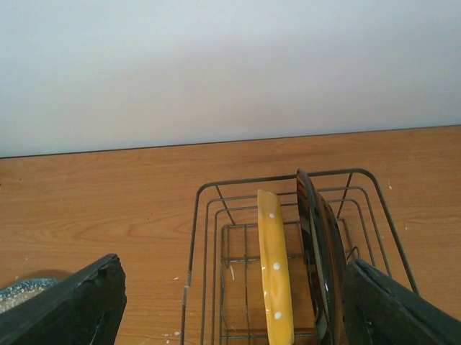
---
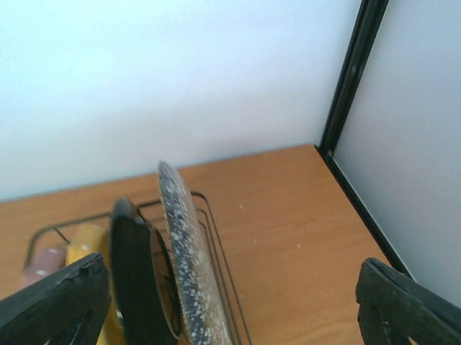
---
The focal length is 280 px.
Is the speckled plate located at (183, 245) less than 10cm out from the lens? No
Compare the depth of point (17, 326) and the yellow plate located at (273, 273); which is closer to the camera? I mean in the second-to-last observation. Point (17, 326)
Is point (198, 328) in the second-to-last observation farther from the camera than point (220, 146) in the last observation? No
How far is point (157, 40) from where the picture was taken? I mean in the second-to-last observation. 43.5cm
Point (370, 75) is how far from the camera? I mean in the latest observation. 51.6cm
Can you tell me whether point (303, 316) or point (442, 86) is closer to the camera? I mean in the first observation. Point (303, 316)
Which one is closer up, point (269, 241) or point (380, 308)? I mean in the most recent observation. Point (380, 308)
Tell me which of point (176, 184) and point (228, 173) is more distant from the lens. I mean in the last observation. Point (228, 173)
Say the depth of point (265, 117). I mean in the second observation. 58.8cm
